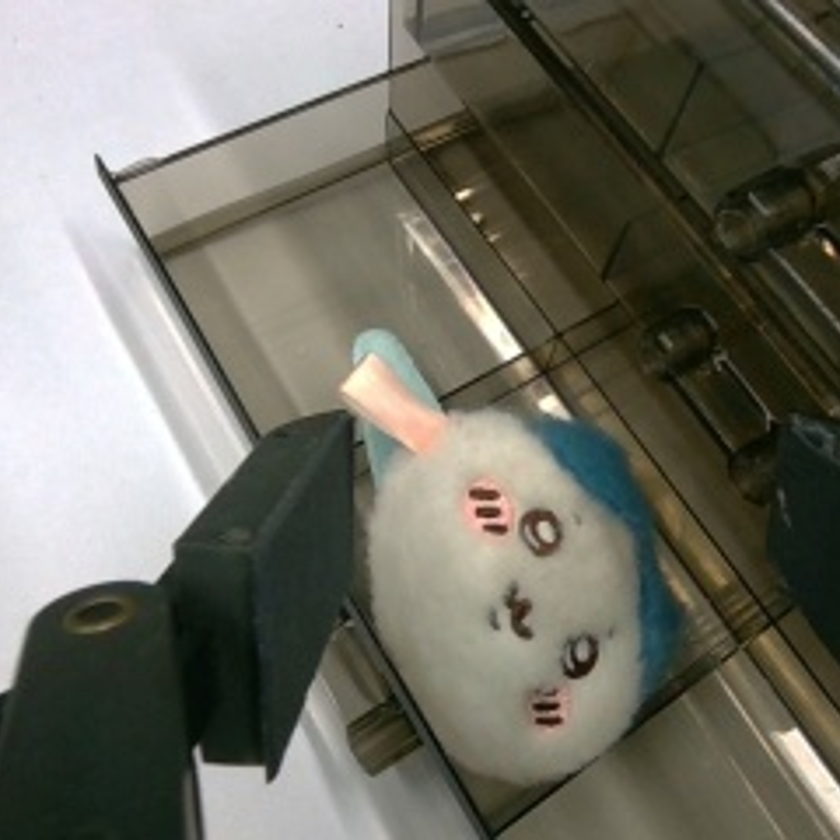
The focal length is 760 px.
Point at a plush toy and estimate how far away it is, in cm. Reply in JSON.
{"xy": [530, 586], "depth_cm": 12.1}
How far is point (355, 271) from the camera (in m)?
0.19
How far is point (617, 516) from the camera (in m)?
0.13
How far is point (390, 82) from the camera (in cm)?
17.7
